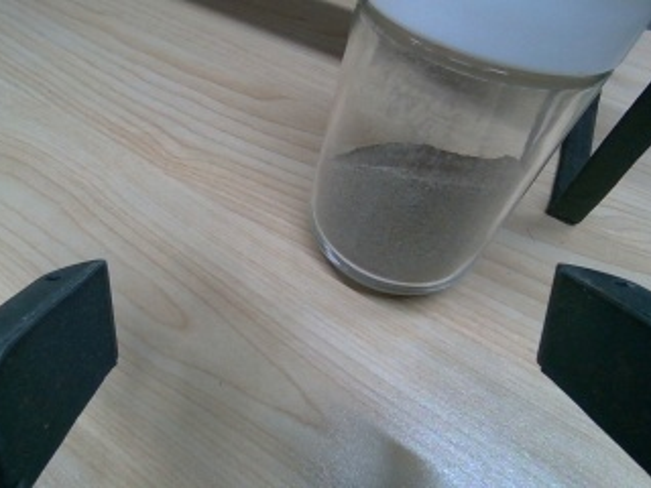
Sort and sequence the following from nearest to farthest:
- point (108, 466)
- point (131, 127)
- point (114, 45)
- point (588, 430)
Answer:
point (108, 466)
point (588, 430)
point (131, 127)
point (114, 45)

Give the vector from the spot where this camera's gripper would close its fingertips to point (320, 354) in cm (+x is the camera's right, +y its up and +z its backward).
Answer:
(-0.1, -3.2, -4.0)

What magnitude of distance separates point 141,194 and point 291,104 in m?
0.106

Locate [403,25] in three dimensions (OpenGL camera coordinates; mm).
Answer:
(18, 52, -106)

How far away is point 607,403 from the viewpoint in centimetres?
8.3

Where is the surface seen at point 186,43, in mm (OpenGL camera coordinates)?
(-90, 129, -277)

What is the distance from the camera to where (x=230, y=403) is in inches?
5.36

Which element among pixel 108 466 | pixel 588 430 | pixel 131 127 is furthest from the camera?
pixel 131 127

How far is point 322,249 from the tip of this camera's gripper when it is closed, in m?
0.062

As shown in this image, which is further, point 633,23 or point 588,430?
point 588,430

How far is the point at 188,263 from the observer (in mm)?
167

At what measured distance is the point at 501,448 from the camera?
143mm

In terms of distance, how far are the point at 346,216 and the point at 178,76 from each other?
160 millimetres

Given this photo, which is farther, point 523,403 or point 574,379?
point 523,403

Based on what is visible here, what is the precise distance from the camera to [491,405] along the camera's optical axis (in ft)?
0.499

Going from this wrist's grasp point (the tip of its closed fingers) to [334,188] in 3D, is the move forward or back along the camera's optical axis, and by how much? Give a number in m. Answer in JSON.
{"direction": "forward", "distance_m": 0.042}

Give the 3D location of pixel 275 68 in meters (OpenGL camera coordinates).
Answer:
(-0.032, 0.111, -0.276)

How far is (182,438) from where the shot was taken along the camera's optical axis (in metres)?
0.127

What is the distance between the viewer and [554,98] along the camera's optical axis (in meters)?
0.113

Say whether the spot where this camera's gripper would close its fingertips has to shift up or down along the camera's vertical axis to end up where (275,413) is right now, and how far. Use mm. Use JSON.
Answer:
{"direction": "down", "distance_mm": 46}

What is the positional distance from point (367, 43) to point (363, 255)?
70mm

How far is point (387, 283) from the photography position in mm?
164

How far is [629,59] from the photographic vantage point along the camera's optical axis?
0.382 metres

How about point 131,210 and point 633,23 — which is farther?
point 131,210

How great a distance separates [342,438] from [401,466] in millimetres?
19

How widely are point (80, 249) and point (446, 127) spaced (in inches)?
5.39
